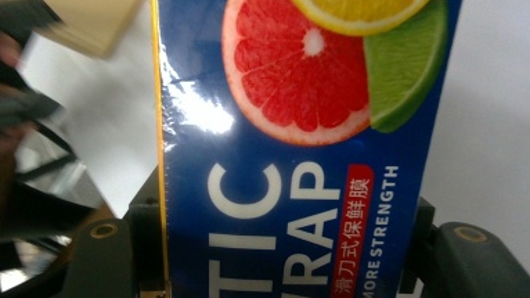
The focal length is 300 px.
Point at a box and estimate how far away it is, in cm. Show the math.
Pixel: (298, 92)
Endpoints: (161, 163), (424, 163)
Size in the image = 424 - 161 = 263 px
Real size: about 4.7 cm
Distance = focal length * real size / size in the image = 300 * 4.7 / 263 = 5.4 cm
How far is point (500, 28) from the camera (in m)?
0.160
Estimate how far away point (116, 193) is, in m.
0.294
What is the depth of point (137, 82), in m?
0.302
